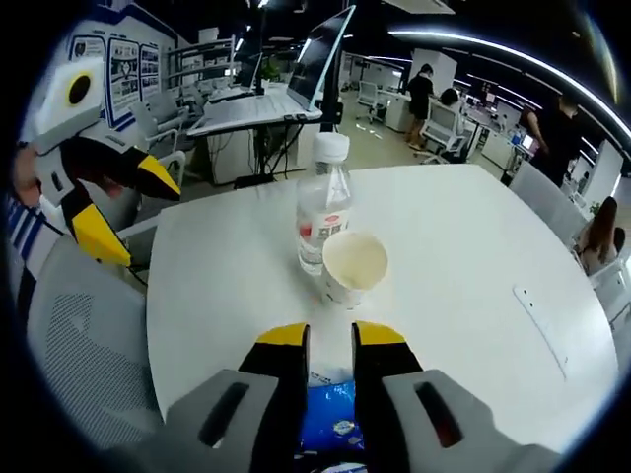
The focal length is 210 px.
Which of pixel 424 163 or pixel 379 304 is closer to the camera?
pixel 379 304

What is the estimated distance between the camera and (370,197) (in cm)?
42.4

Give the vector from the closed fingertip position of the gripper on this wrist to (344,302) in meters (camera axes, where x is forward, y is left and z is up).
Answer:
(0.075, -0.008, -0.018)

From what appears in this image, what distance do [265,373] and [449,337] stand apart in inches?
10.11

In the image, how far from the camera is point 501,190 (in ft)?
2.01

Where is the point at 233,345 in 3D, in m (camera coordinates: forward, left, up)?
(0.190, 0.103, -0.129)

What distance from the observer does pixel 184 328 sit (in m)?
0.19

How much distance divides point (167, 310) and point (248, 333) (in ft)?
0.40

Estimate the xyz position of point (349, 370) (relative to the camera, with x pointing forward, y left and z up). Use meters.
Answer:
(0.179, -0.025, -0.145)

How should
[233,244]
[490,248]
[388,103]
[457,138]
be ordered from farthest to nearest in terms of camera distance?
[388,103] > [457,138] > [490,248] > [233,244]

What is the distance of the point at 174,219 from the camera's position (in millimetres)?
321

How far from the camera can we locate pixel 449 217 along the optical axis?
41.0cm

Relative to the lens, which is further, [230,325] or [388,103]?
[388,103]

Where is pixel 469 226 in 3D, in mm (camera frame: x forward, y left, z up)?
(397, -333, 10)

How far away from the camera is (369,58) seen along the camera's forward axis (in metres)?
3.67

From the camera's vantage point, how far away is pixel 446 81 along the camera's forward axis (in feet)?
10.45

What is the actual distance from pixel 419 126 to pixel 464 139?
81.0cm

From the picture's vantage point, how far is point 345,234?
0.22m

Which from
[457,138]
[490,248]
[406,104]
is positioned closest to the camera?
[490,248]

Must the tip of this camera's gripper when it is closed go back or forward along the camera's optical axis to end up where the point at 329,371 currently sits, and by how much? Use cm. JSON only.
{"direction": "forward", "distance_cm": 4.6}

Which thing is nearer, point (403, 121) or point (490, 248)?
point (490, 248)

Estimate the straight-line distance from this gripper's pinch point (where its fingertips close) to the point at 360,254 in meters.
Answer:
0.10

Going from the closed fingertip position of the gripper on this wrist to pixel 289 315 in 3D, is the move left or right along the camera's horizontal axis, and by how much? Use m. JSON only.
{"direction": "left", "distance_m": 0.054}

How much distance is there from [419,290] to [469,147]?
140.57 inches

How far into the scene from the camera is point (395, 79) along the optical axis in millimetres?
3739

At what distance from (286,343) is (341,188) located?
0.15m

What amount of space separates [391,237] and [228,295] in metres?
0.27
